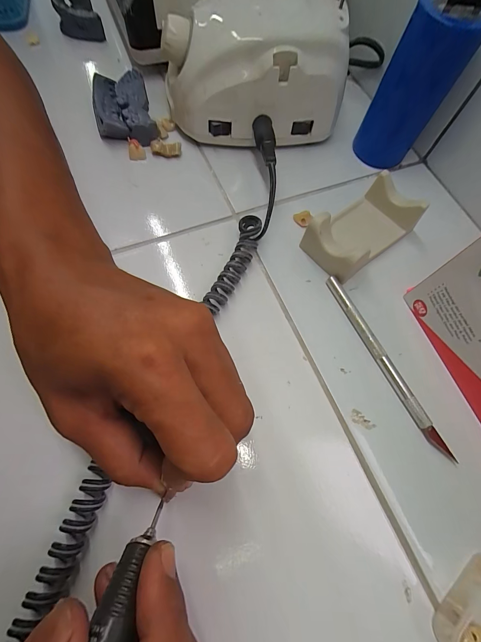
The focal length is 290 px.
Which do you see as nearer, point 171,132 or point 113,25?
point 171,132

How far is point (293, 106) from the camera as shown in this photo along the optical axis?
23.2 cm

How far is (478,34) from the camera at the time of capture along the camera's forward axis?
185 mm

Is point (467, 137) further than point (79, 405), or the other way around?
point (467, 137)

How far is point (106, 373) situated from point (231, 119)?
0.224 metres

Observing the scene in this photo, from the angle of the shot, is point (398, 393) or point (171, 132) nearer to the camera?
point (398, 393)

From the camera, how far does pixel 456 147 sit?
0.263m

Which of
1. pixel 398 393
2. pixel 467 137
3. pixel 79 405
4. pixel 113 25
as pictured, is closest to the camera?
pixel 79 405

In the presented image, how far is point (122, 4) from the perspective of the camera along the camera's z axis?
23.7 cm

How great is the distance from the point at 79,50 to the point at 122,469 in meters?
0.402

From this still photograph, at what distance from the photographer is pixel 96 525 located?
0.157 metres

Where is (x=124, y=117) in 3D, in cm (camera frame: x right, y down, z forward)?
(-9.6, -16.8, 24.0)

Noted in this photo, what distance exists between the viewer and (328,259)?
0.678 feet

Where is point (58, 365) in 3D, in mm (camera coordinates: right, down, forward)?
(-73, 18, 117)

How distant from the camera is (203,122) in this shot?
0.777ft

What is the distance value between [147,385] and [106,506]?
10.5 centimetres

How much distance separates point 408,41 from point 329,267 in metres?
0.165

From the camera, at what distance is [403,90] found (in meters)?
0.223

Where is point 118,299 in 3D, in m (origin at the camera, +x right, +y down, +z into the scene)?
(-0.054, -0.009, 0.128)

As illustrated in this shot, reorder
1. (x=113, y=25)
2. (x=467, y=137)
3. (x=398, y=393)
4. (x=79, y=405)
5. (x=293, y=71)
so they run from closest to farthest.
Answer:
(x=79, y=405) → (x=398, y=393) → (x=293, y=71) → (x=467, y=137) → (x=113, y=25)

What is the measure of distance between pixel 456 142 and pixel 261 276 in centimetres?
22.0

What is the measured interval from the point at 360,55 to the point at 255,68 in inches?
5.96

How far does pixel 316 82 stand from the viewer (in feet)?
0.737
